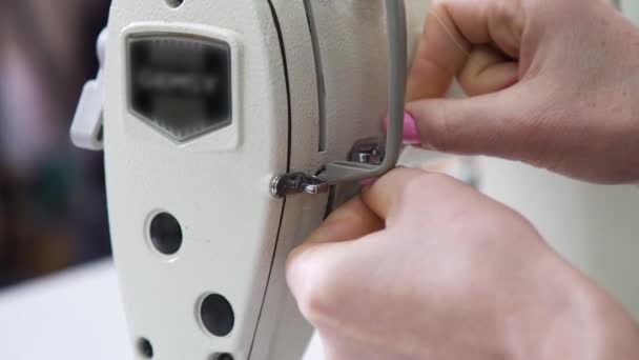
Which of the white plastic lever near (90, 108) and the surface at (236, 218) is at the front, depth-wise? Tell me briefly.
The surface at (236, 218) sits closer.
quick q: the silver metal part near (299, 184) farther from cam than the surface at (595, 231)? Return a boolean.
false
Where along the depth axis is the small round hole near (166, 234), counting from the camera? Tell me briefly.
It's about 15.6 inches away.
